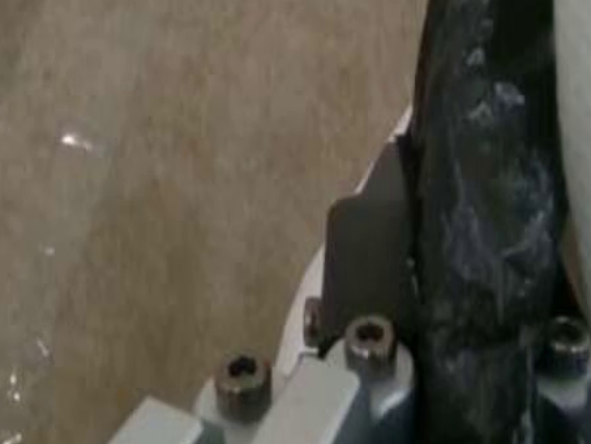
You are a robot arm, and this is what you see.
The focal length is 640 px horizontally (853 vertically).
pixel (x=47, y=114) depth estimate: 60.7 centimeters
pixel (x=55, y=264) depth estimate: 55.6 centimeters
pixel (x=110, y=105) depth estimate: 61.8 centimeters
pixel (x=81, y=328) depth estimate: 54.0 centimeters
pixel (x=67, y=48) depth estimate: 63.5 centimeters
